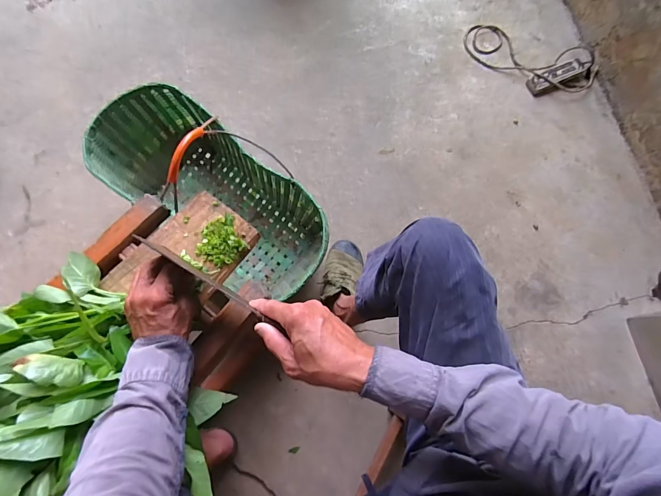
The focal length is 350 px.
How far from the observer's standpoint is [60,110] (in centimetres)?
105.6

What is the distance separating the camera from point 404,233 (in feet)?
1.688

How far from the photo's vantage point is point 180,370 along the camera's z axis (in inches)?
17.28

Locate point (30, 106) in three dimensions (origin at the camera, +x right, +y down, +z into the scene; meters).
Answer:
(-0.910, -0.429, 1.065)

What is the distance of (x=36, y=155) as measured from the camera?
1018mm

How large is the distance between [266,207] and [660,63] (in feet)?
3.734

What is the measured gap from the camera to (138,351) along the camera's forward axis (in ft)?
1.406

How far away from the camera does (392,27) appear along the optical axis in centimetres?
119.9

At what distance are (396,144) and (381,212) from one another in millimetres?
230

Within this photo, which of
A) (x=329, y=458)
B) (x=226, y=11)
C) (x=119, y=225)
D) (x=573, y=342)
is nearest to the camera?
(x=119, y=225)

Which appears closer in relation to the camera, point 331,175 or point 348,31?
point 331,175

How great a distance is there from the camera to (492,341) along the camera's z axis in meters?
0.454

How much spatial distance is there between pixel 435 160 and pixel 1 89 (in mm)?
1349

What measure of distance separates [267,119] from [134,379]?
86.5cm

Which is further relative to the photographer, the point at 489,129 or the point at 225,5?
the point at 225,5

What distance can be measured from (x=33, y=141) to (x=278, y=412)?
1.052 meters

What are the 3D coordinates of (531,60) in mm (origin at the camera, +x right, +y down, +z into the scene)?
(675, -631, 1182)

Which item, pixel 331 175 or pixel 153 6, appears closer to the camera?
pixel 331 175

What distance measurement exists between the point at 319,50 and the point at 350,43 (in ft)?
0.353

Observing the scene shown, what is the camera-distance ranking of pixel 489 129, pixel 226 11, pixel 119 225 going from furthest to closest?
pixel 226 11, pixel 489 129, pixel 119 225

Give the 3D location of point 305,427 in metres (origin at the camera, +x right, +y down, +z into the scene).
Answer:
(-0.060, 0.437, 0.854)

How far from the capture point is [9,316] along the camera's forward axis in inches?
18.34

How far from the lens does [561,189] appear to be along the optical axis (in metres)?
1.034
